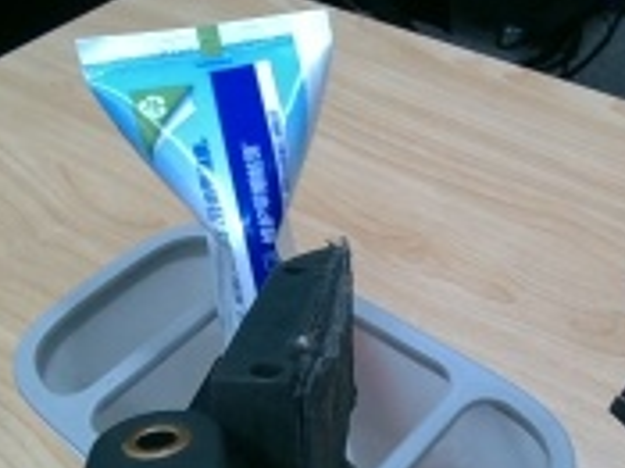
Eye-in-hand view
**Question:** What's the camera depth reading for the point at (x=269, y=223)? Give it in inches. Format: JSON
**Answer:** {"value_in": 7.2}

**Question:** Estimate how far the point at (x=448, y=223) lies from the point at (x=473, y=334) in the physical scene. Give it in inches. Format: JSON
**Answer:** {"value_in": 3.0}

**Question:** Camera distance of the point at (x=155, y=123)? Give it in inches. Format: JSON
**Answer:** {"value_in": 7.3}

**Question:** How far does the point at (x=212, y=12) lie from the point of view of this shot? Give it in inches. Format: JSON
**Answer:** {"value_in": 23.9}

**Question:** What's the depth of the point at (x=416, y=223) in this frame? Give it in inches. Format: JSON
**Answer:** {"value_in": 15.9}

**Question:** I need the actual distance from the point at (x=416, y=223) to the point at (x=251, y=262), not the on-screen one. Give it in inches. Format: JSON
**Answer:** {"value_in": 9.1}

